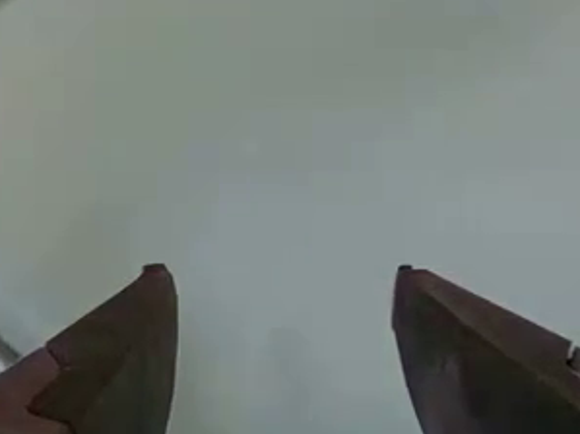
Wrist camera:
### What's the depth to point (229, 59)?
20.8cm

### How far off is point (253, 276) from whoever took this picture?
18.5cm

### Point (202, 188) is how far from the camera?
19.2cm

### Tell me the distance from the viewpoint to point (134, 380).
7.6cm

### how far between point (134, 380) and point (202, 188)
12.0cm

